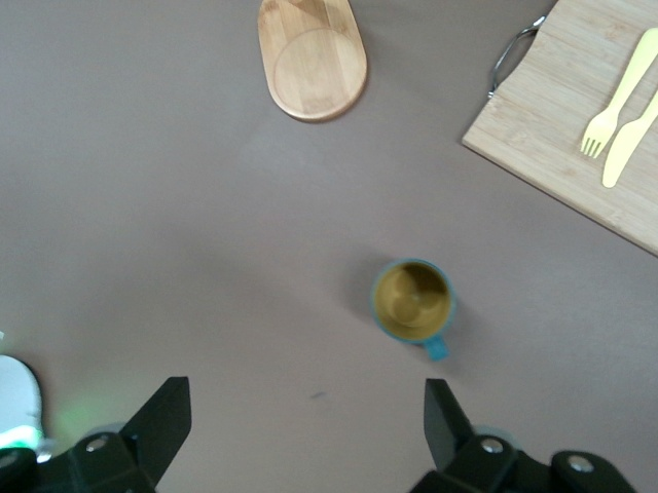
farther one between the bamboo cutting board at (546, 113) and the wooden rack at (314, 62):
the wooden rack
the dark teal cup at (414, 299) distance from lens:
0.472m
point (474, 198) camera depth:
0.479m
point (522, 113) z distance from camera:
0.460m
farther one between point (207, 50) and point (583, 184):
point (207, 50)
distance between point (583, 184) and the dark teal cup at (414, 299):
0.226m
